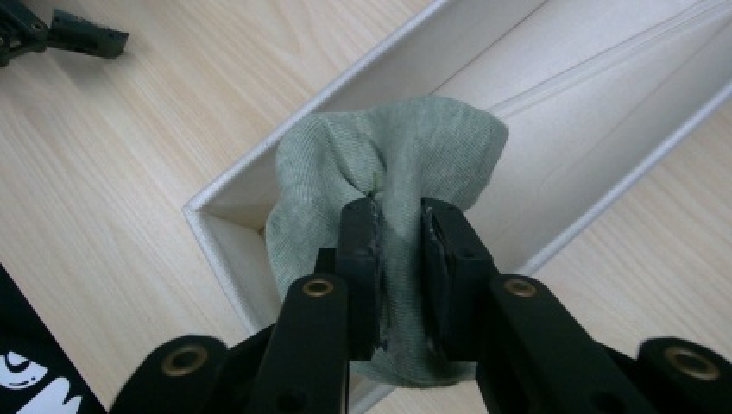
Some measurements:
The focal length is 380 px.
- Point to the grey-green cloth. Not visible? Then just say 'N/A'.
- column 389, row 164
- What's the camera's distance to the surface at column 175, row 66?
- approximately 0.263 m
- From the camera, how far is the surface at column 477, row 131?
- approximately 0.114 m
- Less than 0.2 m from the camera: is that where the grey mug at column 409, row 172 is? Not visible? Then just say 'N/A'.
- N/A
